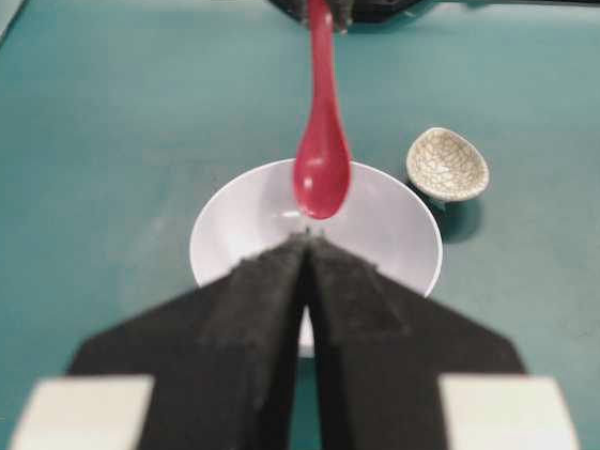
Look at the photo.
Prompt: Which is nearest the camera out of point (219, 199) and point (490, 27)?
Response: point (219, 199)

Prompt: Which is nearest the camera out of point (505, 274) and point (196, 320)?
Response: point (196, 320)

Prompt: Which is nearest the camera out of point (363, 347) and point (396, 112)?
Response: point (363, 347)

Prompt: What's the range from the camera to point (247, 61)?
Response: 61.5cm

Prompt: Any idea how far point (396, 112) is from point (196, 320)?
Response: 51.1cm

Prompt: how far is it point (505, 274) to point (247, 61)
Response: 30.8cm

Prompt: What's the 3D distance point (219, 199) to point (363, 347)?
Response: 37.3cm

